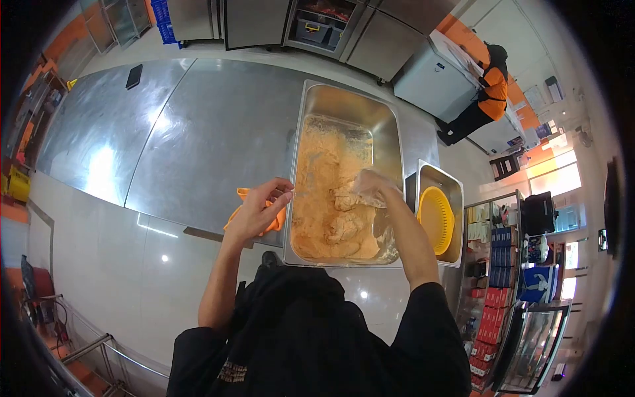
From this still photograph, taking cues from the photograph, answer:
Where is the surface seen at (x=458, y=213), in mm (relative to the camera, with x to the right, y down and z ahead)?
(550, 23, 609)

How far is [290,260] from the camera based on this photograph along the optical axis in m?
0.423

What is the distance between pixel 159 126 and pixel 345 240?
759 mm

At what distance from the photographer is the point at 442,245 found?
60.0 centimetres

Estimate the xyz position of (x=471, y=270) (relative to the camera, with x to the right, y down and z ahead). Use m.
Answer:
(1.701, 0.666, 1.568)

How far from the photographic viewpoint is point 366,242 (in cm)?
62.5

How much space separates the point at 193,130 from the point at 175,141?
7.1 centimetres

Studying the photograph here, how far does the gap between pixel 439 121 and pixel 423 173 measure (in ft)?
6.331

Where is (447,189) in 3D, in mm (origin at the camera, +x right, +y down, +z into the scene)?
(537, -69, 664)

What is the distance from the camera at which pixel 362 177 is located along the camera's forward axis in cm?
54.1

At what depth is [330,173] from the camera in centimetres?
63.8

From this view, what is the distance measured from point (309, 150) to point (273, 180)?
13.20 inches

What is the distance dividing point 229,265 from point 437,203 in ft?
2.186

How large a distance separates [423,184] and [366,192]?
284 millimetres

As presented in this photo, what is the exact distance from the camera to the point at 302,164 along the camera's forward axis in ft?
2.054

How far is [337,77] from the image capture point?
187.1cm

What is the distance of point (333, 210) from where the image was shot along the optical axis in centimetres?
61.7

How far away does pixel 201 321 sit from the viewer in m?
0.310
